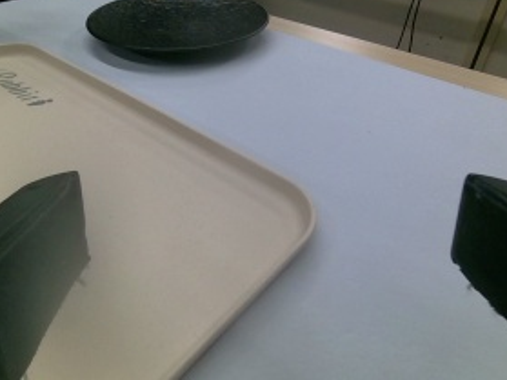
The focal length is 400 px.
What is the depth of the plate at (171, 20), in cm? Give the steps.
True span ≈ 20.3 cm
Edges: (86, 22), (266, 22)
Apparent span = 266 - 86 = 180 px
Distance = focal length * true span / apparent span = 400 * 20.3 / 180 = 45.1 cm
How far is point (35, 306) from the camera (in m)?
0.07
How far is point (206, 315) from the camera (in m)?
0.18
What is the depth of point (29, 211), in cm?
7.0
